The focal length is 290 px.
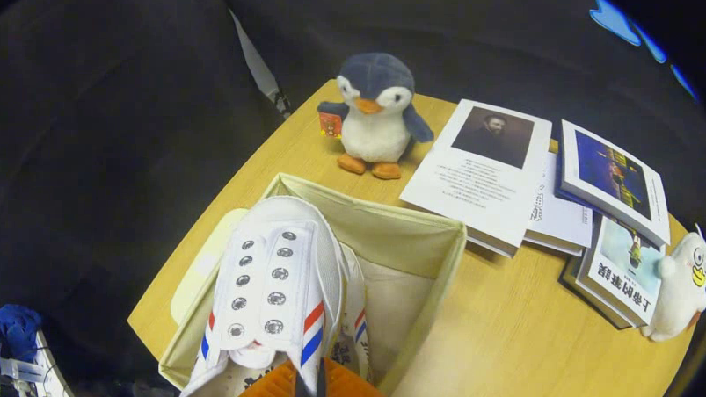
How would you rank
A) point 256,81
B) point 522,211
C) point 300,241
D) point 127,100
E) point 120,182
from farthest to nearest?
point 256,81
point 120,182
point 127,100
point 522,211
point 300,241

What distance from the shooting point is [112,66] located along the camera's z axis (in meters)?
0.47

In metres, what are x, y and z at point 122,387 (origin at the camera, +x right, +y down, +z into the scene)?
(-0.864, 0.788, 0.588)

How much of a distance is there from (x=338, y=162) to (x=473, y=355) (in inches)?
16.20

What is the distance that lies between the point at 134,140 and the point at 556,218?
0.96 metres

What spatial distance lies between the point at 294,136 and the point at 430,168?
0.35 metres

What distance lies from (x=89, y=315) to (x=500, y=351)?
45.09 inches

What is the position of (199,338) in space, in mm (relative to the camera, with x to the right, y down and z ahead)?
(-151, 155, 223)

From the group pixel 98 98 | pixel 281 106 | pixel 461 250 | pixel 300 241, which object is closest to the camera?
pixel 300 241

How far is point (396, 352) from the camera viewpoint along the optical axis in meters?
0.31

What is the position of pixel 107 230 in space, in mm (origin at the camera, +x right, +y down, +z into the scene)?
(-724, 73, 630)

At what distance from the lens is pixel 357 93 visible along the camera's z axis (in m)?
0.35

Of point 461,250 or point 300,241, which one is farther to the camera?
point 461,250

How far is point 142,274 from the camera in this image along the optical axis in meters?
0.77

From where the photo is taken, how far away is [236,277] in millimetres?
138

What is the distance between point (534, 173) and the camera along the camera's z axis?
0.34 metres

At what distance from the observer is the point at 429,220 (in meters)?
0.24

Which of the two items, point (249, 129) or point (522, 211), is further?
point (249, 129)

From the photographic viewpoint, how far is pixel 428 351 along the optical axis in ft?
1.02

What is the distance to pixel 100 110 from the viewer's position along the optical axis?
50.6 cm

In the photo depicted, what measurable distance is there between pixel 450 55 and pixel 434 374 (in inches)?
26.70

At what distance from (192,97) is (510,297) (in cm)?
95.2
